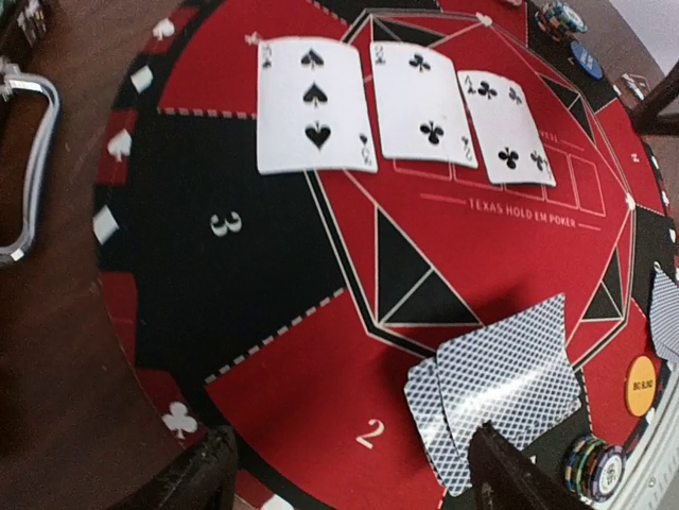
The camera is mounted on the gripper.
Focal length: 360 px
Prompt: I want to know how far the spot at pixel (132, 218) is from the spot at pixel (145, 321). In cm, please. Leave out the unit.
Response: 4.7

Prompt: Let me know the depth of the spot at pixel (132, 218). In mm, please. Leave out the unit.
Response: 142

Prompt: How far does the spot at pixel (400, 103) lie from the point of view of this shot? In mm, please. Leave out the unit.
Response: 188

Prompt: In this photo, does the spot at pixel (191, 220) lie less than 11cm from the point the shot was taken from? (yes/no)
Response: No.

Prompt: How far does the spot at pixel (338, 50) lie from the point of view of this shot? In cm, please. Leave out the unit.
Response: 18.2

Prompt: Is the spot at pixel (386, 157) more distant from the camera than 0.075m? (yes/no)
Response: Yes.

